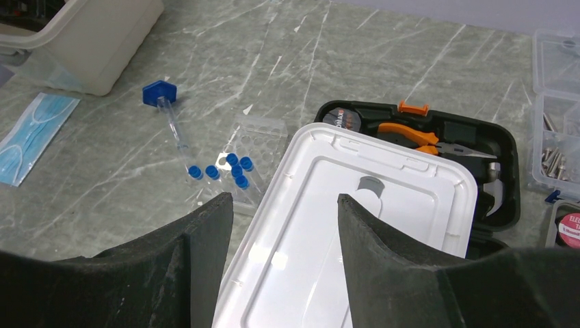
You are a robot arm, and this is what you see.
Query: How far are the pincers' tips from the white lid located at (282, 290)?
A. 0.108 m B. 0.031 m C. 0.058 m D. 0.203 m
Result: D
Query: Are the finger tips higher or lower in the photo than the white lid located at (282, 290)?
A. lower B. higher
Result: B
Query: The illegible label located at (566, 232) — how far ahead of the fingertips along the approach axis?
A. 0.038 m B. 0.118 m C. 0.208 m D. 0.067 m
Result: D
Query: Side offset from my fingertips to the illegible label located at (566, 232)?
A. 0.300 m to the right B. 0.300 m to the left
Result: A
